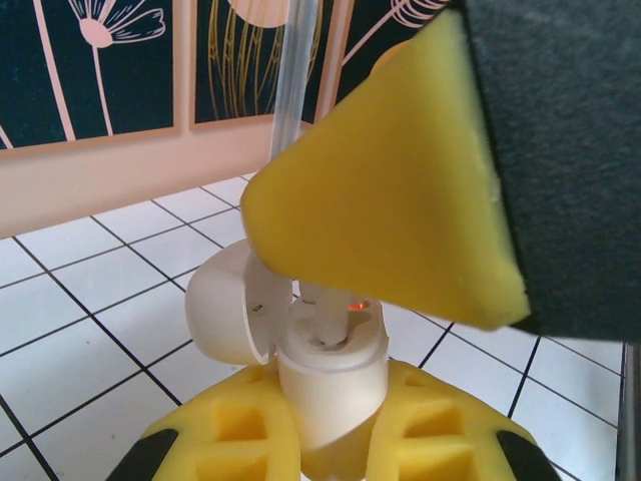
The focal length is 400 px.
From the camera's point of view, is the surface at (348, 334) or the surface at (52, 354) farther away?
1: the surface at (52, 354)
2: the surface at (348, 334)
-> 1: the surface at (52, 354)
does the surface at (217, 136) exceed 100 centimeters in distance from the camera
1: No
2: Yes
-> 1: No
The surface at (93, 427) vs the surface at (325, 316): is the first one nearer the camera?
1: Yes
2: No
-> 2: No
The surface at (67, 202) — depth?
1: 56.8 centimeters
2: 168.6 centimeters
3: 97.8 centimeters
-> 1: 56.8 centimeters
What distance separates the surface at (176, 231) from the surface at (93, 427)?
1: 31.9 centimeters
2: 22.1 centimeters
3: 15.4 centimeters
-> 1: 31.9 centimeters
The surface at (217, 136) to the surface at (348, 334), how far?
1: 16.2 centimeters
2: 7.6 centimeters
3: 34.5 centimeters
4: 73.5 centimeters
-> 4: 73.5 centimeters
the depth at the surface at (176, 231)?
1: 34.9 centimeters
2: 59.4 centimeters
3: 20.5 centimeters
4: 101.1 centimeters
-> 2: 59.4 centimeters
